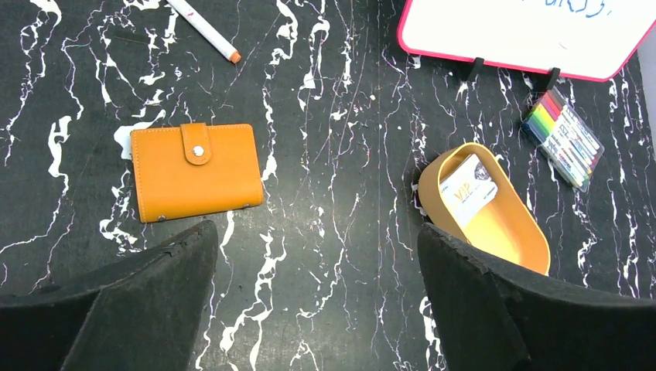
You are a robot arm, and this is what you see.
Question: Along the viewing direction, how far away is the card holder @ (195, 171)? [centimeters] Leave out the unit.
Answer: 29.0

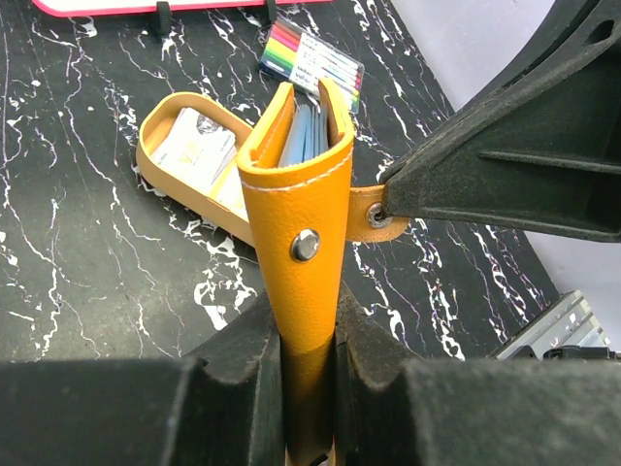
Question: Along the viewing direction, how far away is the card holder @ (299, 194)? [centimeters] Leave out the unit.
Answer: 7.3

